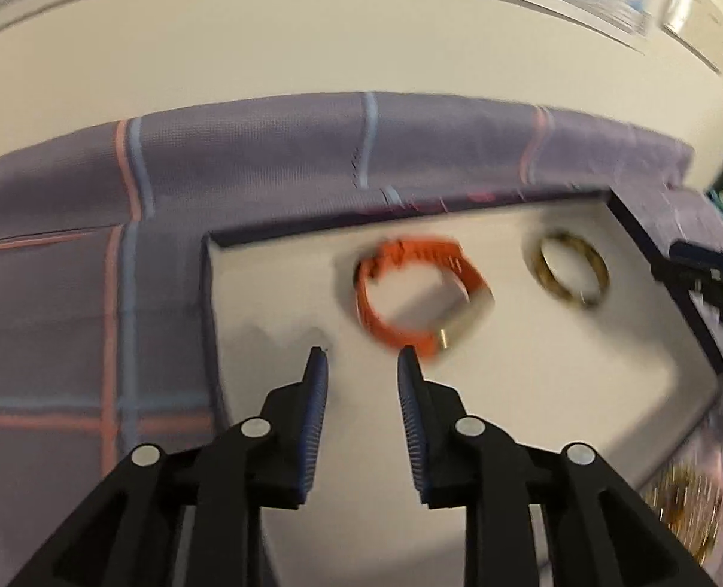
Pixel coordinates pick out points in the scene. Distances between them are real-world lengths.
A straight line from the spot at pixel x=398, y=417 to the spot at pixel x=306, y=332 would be 5.8 cm long.
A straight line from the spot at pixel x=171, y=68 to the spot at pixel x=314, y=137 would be 11.1 cm long.
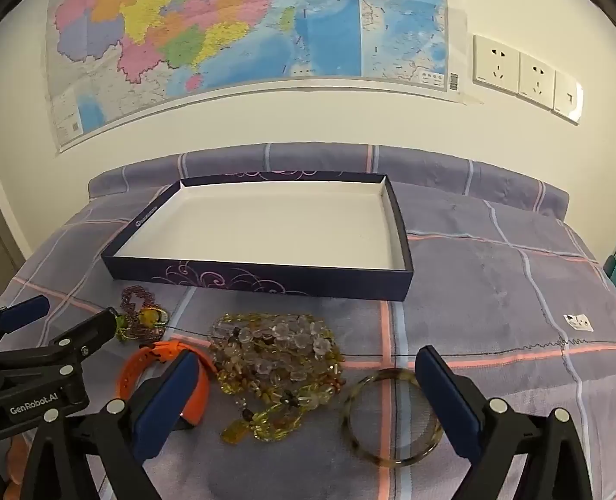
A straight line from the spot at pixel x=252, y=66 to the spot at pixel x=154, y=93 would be 20.2 cm long.
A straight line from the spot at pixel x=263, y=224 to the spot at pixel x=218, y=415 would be 20.5 cm long.
